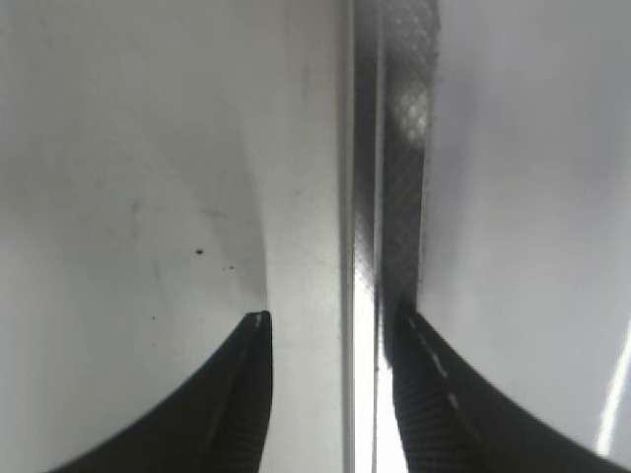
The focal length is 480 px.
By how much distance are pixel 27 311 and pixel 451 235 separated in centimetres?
10.6

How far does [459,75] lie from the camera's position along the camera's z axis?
96 mm

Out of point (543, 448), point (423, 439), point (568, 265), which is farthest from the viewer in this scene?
point (568, 265)

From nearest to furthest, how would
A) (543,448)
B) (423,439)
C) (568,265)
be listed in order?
(543,448) < (423,439) < (568,265)

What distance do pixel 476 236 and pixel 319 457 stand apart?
8.0 cm

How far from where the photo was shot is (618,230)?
0.364ft

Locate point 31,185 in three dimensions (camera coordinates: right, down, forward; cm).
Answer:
(-6.3, -0.8, 10.8)

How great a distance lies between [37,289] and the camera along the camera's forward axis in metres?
0.120

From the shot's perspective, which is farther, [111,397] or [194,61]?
[111,397]

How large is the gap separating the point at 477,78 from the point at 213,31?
52 millimetres

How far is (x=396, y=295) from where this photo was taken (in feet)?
0.384

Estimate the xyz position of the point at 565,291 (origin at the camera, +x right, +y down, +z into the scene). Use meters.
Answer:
(0.061, 0.017, 0.119)

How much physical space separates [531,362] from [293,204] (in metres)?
0.077

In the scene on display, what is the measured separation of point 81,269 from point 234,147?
1.93 inches

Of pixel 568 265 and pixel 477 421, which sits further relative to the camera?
pixel 568 265

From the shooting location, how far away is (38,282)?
11.9 centimetres

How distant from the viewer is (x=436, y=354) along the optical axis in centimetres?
9.5

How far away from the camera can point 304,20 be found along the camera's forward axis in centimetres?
9.2

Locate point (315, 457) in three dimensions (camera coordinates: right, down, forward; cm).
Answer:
(0.0, 6.9, 14.2)

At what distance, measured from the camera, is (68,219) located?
0.110 metres

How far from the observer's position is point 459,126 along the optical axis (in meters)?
0.101

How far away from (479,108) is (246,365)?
6.9 centimetres

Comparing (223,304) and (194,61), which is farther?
(223,304)
